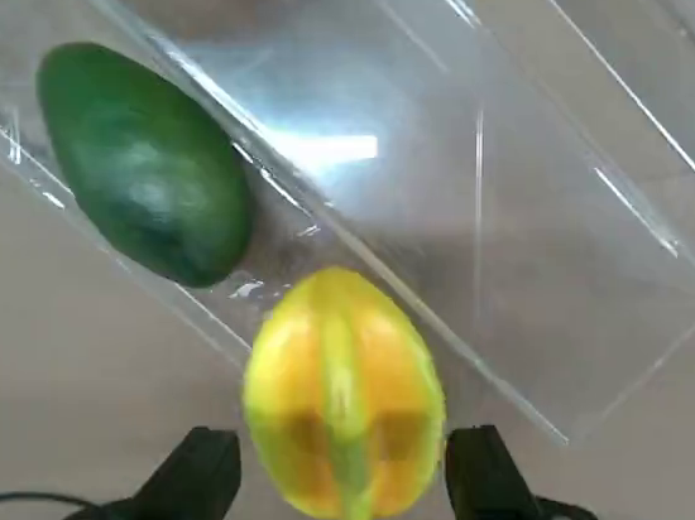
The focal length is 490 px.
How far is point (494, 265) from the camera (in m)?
0.25
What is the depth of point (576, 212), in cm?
25.0
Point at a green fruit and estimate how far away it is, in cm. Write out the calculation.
Location: (148, 164)
Edges: (41, 60), (241, 259)
Size in the image = sqrt((241 - 41)^2 + (259 - 60)^2) = 282 px
True size ≈ 9.5 cm
Depth = focal length * true size / size in the image = 490 * 9.5 / 282 = 16.5 cm
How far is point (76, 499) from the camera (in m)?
0.26
